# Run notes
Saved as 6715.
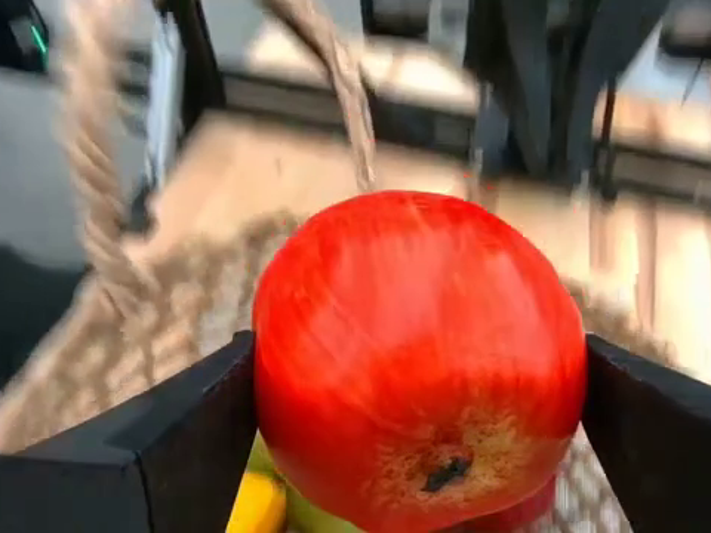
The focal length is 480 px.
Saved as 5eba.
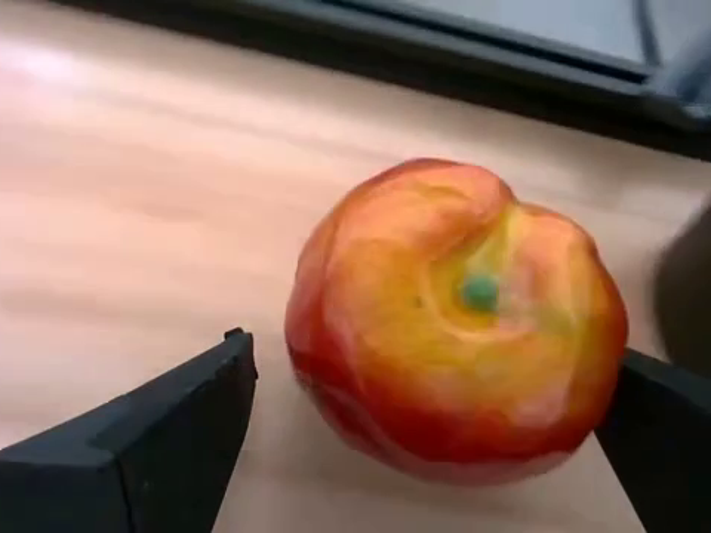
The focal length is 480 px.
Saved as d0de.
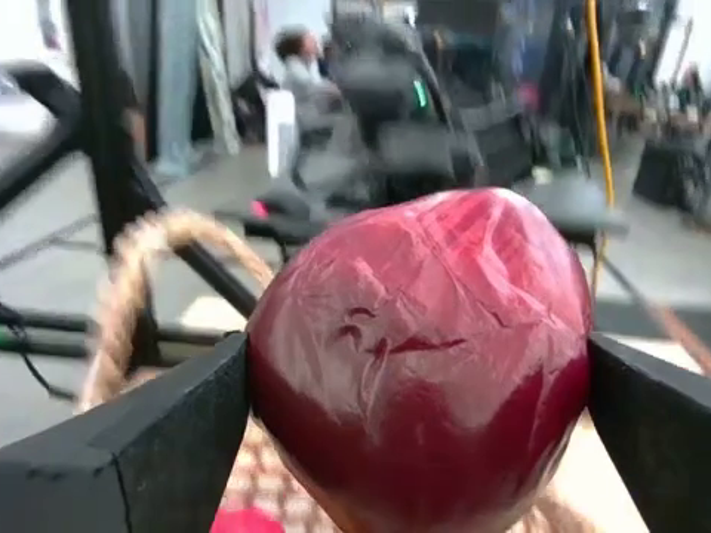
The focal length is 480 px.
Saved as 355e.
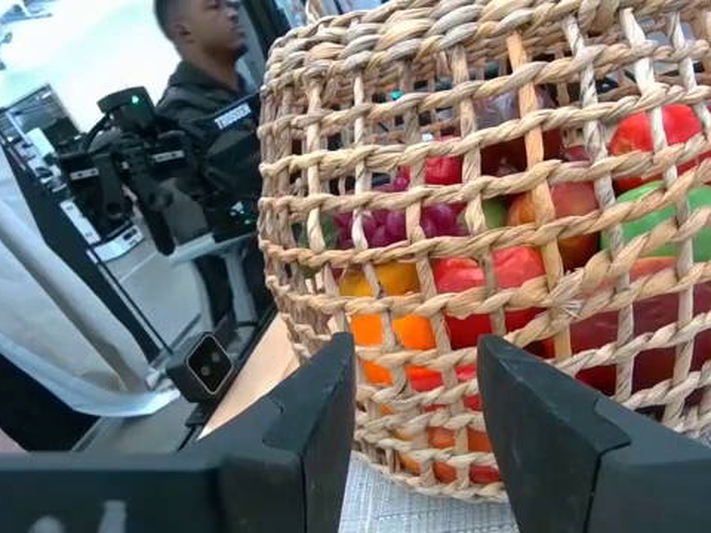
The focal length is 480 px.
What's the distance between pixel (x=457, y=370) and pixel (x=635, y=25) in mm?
~144 mm
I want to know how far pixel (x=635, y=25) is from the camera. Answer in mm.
~161 mm
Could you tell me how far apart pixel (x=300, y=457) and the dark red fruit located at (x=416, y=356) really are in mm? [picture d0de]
~32 mm
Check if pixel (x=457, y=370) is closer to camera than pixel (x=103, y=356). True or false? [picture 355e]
true
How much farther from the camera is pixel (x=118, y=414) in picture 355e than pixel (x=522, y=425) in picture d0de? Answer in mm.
2121 mm
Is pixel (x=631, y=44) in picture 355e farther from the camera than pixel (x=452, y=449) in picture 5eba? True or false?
true
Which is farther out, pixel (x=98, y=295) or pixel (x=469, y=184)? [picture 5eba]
pixel (x=98, y=295)
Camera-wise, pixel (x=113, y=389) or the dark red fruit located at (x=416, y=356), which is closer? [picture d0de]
the dark red fruit located at (x=416, y=356)
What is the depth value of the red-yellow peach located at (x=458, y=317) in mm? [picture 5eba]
~70 mm
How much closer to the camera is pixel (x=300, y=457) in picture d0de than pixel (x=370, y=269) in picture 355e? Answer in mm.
104 mm
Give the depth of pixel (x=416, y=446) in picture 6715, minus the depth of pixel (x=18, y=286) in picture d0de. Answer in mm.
-2415 mm
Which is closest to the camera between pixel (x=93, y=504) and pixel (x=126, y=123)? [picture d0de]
pixel (x=93, y=504)
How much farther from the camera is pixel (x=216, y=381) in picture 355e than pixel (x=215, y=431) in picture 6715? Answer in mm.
376 mm
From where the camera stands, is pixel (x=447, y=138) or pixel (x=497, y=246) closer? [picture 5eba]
pixel (x=497, y=246)
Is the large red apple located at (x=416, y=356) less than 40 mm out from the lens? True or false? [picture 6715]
false
